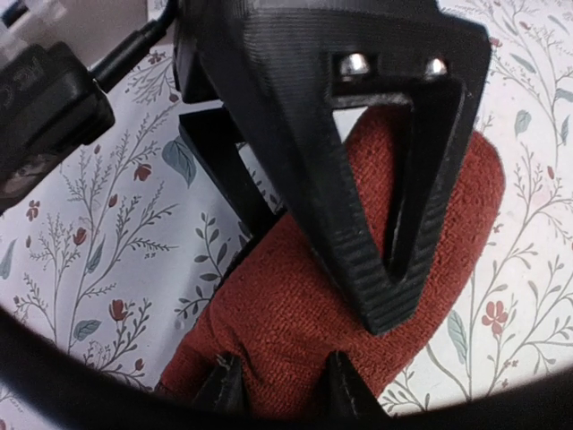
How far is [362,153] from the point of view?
7.5 centimetres

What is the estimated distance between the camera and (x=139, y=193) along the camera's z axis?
15.7 centimetres

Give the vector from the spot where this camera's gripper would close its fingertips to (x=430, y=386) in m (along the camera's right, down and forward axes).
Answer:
(0.064, 0.025, 0.015)

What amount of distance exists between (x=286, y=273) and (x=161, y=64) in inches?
7.19

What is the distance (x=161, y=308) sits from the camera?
0.443 ft

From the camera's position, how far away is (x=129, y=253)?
146mm

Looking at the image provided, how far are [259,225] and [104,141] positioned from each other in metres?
0.132

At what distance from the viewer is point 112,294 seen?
140 millimetres

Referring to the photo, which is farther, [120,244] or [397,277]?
[120,244]

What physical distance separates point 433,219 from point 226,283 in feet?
0.212

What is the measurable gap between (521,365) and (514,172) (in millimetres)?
101

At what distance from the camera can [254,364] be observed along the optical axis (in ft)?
0.262

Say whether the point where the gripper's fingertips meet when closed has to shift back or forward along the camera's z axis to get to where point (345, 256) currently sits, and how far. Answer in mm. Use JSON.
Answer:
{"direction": "back", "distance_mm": 31}

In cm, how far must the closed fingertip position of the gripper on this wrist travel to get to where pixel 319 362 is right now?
1.7

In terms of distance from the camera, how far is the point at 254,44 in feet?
0.128

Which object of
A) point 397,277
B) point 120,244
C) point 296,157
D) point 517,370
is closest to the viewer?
point 296,157

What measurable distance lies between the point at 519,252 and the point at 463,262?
0.076 metres

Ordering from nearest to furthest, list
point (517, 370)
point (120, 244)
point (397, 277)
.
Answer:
point (397, 277)
point (517, 370)
point (120, 244)

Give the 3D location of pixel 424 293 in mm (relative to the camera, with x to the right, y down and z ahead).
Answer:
(41, 24, 81)

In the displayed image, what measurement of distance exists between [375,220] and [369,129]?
24 millimetres

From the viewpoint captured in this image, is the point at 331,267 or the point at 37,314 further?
the point at 37,314

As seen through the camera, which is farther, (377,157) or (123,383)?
(123,383)

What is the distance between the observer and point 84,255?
150mm

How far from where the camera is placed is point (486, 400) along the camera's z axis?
101mm

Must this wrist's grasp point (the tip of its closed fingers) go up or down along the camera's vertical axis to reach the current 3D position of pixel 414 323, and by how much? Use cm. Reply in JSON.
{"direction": "up", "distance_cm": 1.7}

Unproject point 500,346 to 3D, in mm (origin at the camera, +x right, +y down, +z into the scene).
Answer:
(101, 63, 108)

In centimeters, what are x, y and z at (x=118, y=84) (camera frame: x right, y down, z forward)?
(-12.2, -9.3, 19.0)
